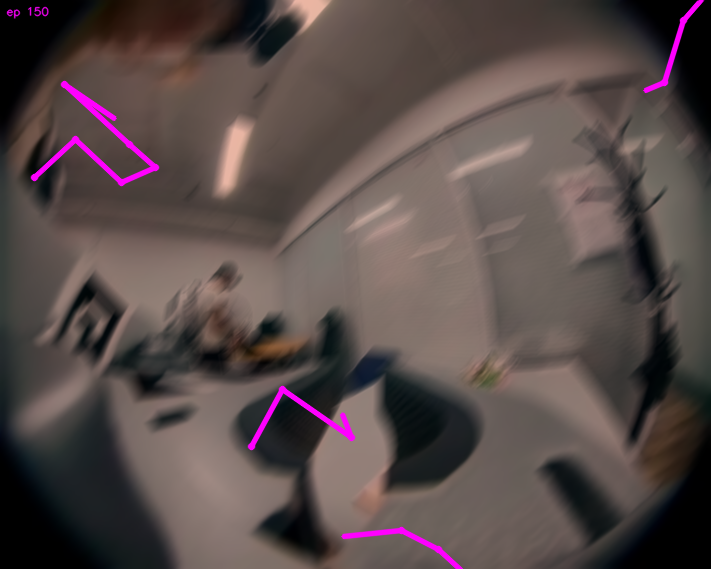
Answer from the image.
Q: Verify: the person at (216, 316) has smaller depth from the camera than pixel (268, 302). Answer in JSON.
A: {"answer": true}
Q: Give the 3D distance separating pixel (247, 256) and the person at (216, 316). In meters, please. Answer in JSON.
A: {"answer_m": 2.22}
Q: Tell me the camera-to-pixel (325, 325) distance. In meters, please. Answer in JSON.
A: {"answer_m": 1.68}
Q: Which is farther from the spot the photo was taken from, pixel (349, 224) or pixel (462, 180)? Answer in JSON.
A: {"answer": "pixel (349, 224)"}
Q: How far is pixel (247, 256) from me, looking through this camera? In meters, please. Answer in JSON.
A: {"answer_m": 3.08}
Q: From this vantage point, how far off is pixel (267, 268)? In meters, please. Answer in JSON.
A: {"answer_m": 3.28}
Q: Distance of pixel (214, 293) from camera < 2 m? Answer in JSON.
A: {"answer": true}
